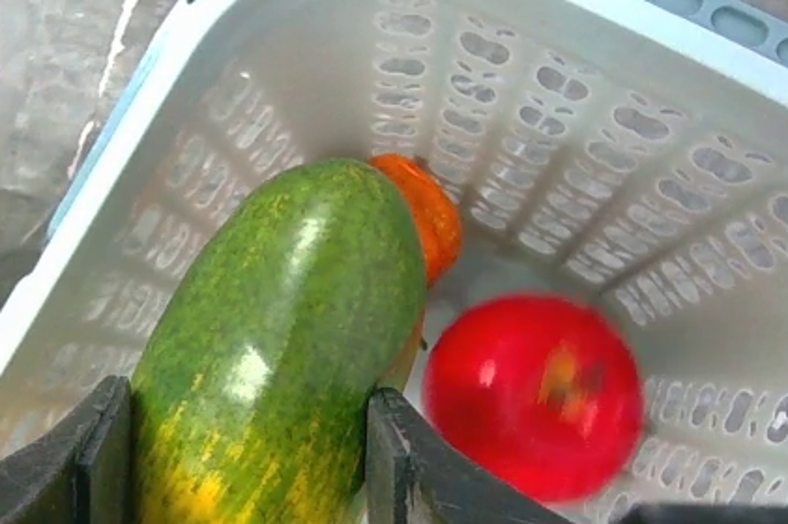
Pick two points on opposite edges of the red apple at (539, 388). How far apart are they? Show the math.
Physical size ≈ 7.8 cm
Edges: (446, 328), (634, 450)
Size in the image = √((634 - 446)² + (450 - 328)²) = 224 px
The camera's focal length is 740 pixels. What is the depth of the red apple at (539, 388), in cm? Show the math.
Depth = focal length · physical size / size in the image = 740 · 7.8 / 224 = 25.8 cm
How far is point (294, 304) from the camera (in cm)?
13.3
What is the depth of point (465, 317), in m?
0.275
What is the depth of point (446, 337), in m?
0.276
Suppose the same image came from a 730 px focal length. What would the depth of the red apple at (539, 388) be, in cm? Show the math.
Depth = focal length · physical size / size in the image = 730 · 7.8 / 224 = 25.4 cm
